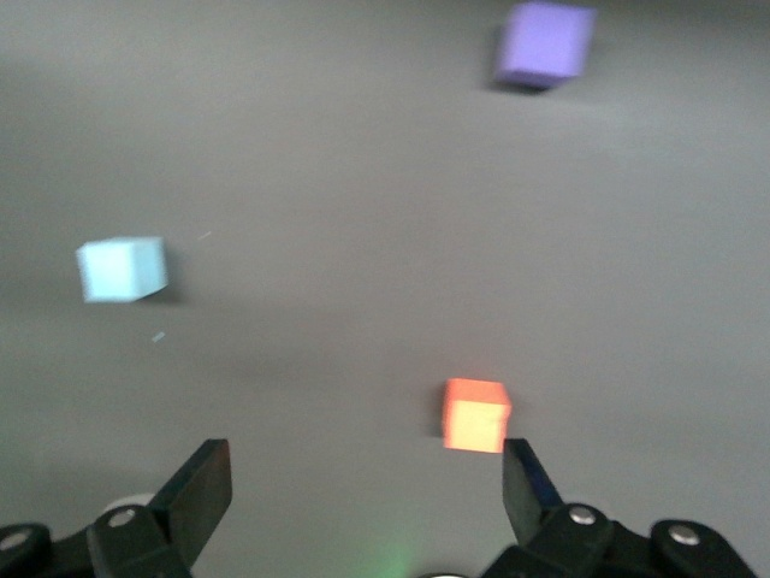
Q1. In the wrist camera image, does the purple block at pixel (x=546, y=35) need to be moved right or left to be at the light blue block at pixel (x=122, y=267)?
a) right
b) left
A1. b

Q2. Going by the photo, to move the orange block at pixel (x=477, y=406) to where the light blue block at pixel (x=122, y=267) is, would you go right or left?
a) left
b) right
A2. a

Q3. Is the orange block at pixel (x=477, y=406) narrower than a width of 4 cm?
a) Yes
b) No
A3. b

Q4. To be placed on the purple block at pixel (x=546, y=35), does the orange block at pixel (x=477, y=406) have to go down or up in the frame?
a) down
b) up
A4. b

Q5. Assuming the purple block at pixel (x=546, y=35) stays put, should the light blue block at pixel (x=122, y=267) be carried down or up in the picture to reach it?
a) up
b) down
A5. a

